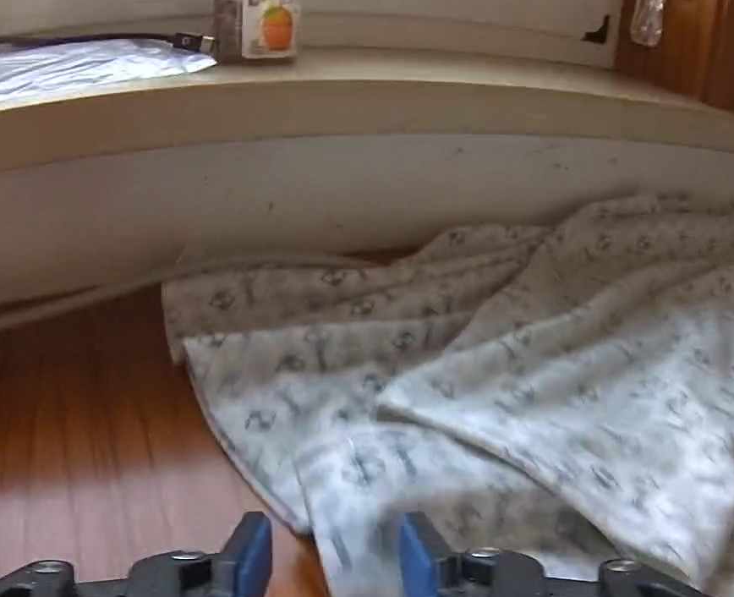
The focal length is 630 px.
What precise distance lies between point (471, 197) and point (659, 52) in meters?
0.226

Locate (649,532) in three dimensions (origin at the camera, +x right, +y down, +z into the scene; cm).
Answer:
(9.1, 7.2, 17.9)

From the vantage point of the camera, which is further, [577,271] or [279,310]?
[577,271]

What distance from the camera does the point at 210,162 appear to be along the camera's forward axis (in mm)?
315

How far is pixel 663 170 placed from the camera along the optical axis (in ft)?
1.429

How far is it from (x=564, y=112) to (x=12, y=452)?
0.325m

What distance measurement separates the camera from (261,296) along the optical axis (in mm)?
293

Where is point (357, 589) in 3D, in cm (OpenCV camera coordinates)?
(-0.2, 7.9, 16.0)

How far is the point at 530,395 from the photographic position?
0.751ft

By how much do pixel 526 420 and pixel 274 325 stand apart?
118 millimetres

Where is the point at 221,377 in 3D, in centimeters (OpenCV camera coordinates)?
(-5.5, 3.0, 23.6)

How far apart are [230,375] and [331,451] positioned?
59mm

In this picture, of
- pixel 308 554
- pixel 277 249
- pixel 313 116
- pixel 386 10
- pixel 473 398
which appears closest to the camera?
pixel 308 554

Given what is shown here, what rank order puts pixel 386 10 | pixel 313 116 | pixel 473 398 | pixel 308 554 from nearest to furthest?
pixel 308 554 < pixel 473 398 < pixel 313 116 < pixel 386 10

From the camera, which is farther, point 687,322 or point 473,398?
point 687,322

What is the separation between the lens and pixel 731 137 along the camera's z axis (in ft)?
1.320

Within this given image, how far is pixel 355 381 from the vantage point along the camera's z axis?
252 millimetres

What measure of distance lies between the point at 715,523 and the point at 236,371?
185 mm

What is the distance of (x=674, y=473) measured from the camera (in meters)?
0.201

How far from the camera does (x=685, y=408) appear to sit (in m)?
0.230

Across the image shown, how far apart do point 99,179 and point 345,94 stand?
0.417ft

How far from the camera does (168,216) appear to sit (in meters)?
0.318
